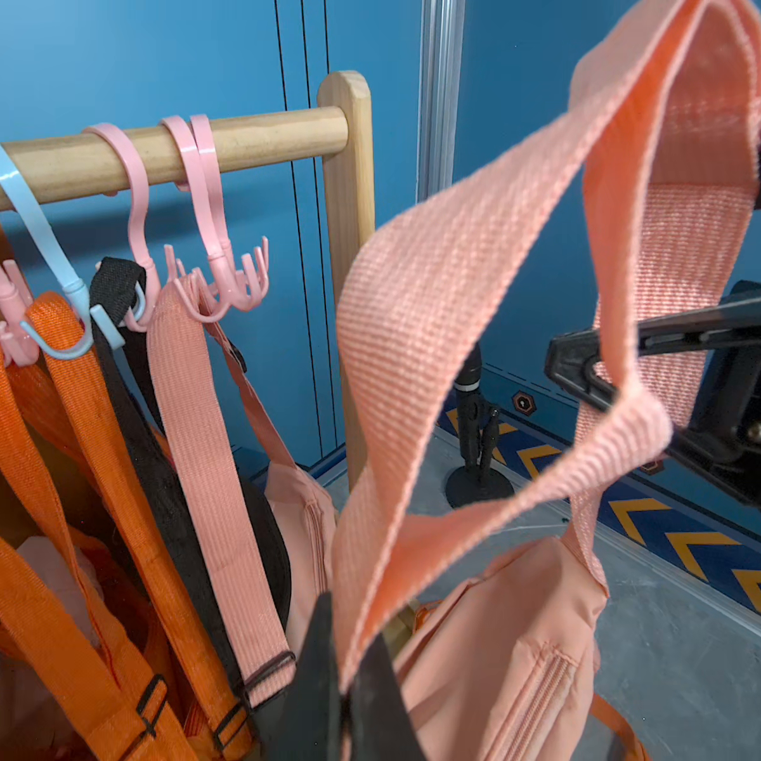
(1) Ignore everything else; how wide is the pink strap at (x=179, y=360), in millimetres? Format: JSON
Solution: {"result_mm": 35}
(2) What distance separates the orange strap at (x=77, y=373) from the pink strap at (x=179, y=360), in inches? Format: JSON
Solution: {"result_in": 2.5}
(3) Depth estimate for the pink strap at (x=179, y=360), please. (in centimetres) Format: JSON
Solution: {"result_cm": 26.4}
